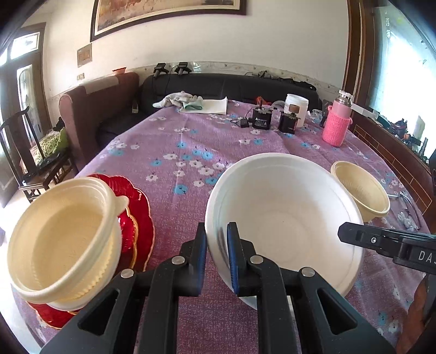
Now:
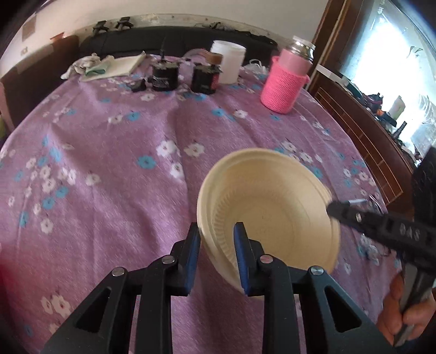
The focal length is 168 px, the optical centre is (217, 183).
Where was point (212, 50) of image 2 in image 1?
[288, 102]
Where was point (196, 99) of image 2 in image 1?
[286, 136]
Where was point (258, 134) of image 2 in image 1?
[329, 158]
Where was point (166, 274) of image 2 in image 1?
on the gripper
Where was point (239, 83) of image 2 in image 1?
[305, 127]
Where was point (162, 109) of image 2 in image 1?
[275, 139]
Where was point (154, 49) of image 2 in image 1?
[215, 95]
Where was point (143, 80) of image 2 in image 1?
[246, 120]
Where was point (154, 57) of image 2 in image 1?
[237, 103]
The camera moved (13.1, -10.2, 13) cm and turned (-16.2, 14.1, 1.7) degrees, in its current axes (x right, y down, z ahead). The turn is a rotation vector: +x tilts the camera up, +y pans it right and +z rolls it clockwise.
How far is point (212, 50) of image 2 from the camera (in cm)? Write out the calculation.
Match in image 1: (288, 102)
Lens distortion: too large to triangulate
Depth ≈ 31.4 cm
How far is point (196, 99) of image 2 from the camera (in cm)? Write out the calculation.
Match in image 1: (286, 136)
Lens distortion: too large to triangulate
Depth ≈ 29.9 cm
